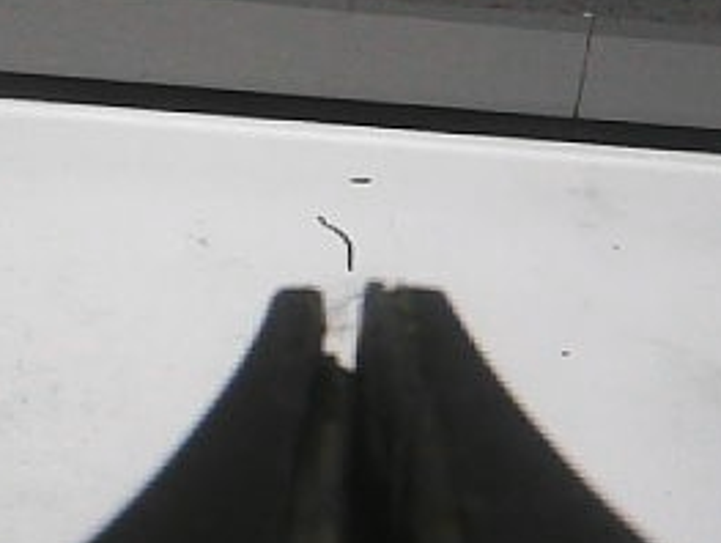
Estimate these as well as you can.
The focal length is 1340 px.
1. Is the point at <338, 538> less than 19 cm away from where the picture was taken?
Yes
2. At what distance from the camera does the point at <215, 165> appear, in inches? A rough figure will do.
Looks like 20 in.
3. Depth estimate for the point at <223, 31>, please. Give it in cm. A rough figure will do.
It's roughly 53 cm from the lens.
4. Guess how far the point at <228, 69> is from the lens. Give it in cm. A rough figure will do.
Somewhere near 54 cm.
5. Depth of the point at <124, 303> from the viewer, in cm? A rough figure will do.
Around 43 cm.
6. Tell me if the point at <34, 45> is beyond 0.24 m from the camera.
Yes
